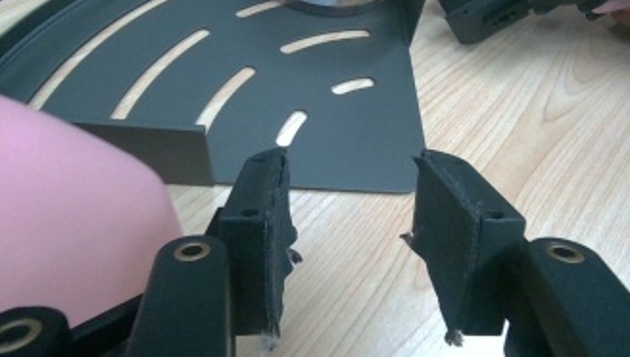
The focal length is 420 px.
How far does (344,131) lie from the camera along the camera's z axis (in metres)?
0.208

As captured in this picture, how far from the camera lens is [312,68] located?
230 mm

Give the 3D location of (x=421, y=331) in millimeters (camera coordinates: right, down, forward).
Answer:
(41, 59, 161)

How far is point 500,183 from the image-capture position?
0.202 metres

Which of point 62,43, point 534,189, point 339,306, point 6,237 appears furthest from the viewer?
point 62,43

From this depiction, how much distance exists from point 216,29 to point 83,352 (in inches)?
8.34

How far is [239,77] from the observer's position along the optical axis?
223 mm

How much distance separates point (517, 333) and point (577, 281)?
0.016 meters

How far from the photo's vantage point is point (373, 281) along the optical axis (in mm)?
170

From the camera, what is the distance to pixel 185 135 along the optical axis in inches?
6.15

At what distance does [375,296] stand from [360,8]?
17.5 cm

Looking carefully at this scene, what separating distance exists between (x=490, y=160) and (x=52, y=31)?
9.61 inches

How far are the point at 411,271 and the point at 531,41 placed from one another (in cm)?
18.3

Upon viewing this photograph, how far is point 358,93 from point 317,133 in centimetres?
3.6

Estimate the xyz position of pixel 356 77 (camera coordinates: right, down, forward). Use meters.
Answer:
(0.023, -0.056, 0.229)

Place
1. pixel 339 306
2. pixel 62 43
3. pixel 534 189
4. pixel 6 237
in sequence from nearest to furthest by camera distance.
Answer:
pixel 6 237 → pixel 339 306 → pixel 534 189 → pixel 62 43

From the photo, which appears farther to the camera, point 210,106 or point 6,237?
point 210,106

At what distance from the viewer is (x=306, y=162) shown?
7.73 inches

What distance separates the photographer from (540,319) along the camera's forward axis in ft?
0.206

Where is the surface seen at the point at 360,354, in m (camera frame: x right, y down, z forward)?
(0.017, 0.065, 0.155)

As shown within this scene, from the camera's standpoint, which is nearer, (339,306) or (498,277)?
(498,277)

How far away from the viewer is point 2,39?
211 millimetres

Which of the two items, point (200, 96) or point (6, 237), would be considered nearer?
point (6, 237)
